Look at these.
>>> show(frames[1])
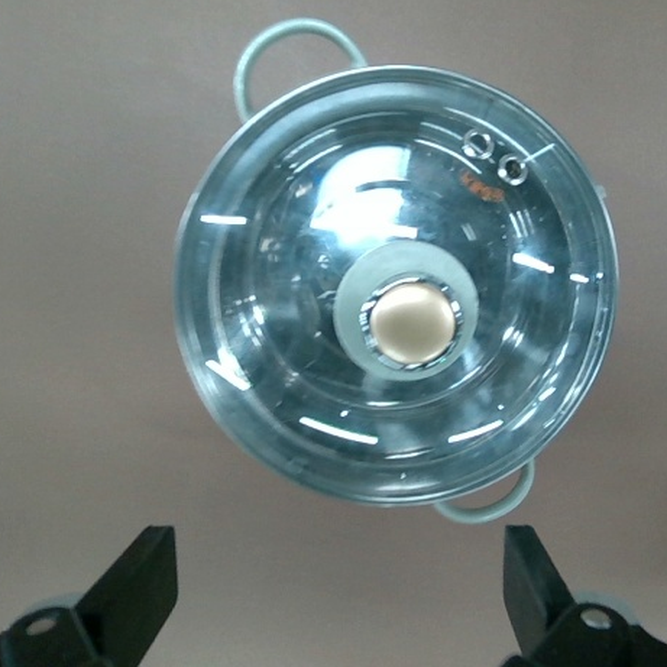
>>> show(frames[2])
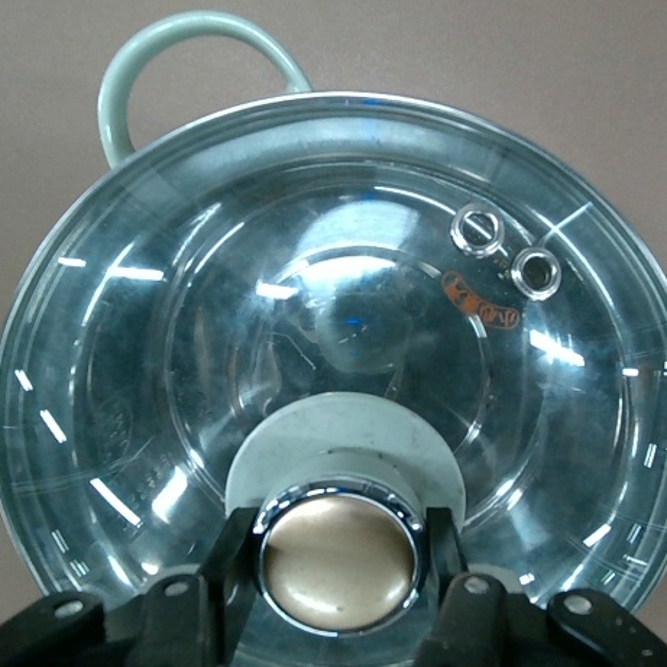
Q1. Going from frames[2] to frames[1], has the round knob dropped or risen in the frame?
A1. Risen.

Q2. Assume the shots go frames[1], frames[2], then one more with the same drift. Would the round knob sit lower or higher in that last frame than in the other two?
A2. Lower.

